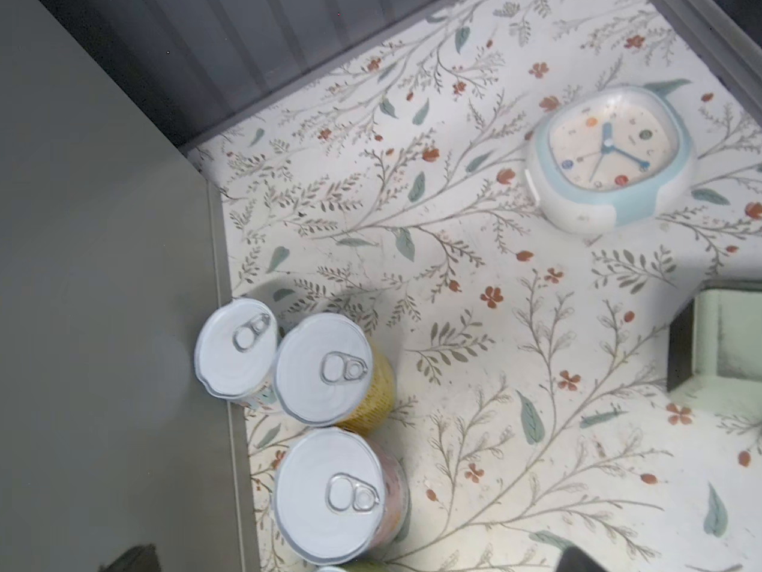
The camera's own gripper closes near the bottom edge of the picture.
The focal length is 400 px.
> how do i move the hand so it points straight at the clock, left/right and up/down
Tell me briefly.
18.6 centimetres right and 6.4 centimetres up.
> How far in front of the end effector tip, along its axis, is the clock? Tell me briefly.
Looks like 24.6 centimetres.
